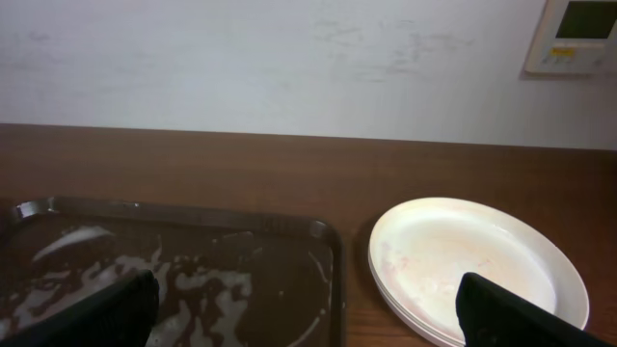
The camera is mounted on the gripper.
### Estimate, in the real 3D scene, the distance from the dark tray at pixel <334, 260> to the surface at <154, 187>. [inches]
11.4 inches

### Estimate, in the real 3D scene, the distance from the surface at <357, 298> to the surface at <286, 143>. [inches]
14.5 inches

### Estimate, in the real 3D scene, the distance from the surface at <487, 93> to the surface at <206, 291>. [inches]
22.7 inches

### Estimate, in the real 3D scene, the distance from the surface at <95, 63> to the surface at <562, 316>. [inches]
30.2 inches

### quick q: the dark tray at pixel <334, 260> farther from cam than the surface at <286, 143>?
no

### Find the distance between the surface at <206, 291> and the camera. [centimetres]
29.5 centimetres

